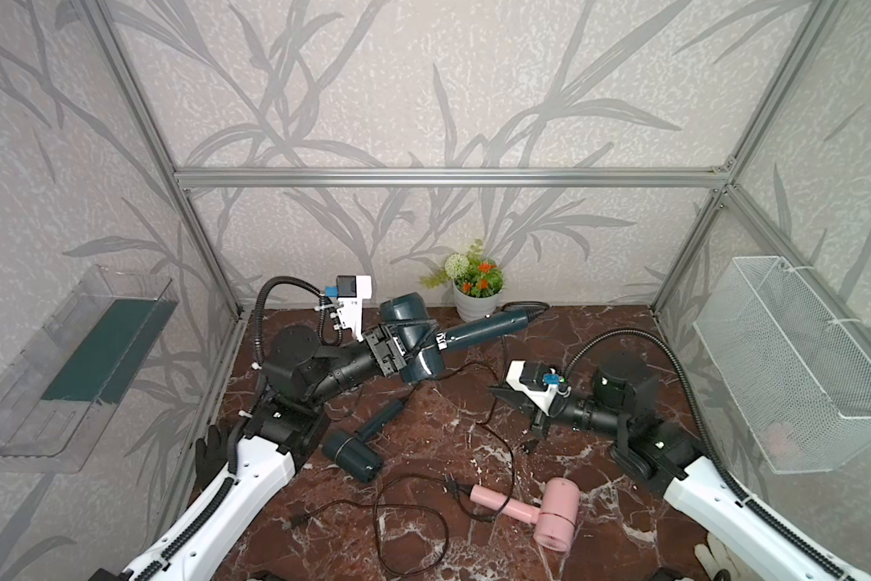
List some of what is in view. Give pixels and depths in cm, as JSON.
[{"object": "white wire mesh basket", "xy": [807, 394], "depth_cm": 64.6}, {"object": "horizontal aluminium frame bar", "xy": [707, 177], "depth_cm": 95.1}, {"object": "white pot artificial flowers", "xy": [477, 282], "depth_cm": 107.7}]
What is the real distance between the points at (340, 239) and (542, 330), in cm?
57.5
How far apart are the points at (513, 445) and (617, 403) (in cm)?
44.5
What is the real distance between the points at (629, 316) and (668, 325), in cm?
12.6
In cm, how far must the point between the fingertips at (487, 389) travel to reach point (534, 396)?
11.0
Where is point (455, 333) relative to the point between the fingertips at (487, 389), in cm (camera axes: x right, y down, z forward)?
-5.2, -8.4, -5.3
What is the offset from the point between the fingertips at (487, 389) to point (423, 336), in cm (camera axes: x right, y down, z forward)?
-9.6, -8.0, -7.6
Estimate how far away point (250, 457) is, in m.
0.505
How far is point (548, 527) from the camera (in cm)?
80.1
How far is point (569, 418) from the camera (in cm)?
60.5
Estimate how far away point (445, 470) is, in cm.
93.1
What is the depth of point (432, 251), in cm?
113.5
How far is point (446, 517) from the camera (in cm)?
87.3
